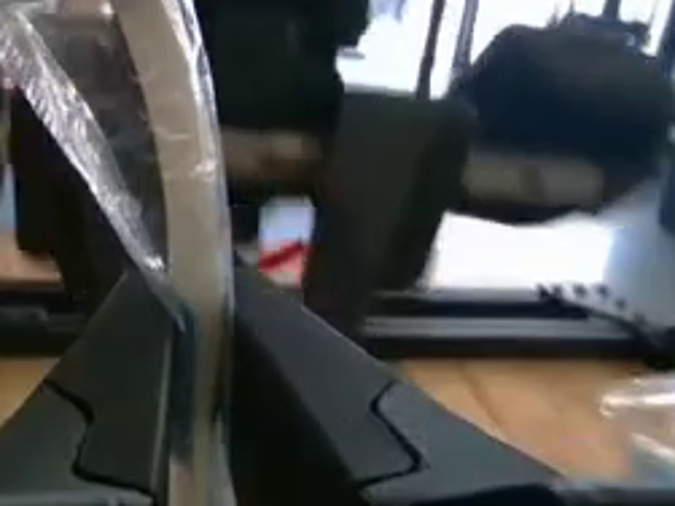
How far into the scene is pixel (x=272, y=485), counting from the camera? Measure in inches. 3.2 in.
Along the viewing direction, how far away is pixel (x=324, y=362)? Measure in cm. 8.2 cm.
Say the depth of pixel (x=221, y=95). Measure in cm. 20.6 cm.
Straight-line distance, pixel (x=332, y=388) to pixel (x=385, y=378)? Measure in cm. 0.6 cm.
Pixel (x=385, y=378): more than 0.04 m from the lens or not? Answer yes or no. Yes.
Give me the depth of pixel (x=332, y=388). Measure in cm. 7.7 cm.
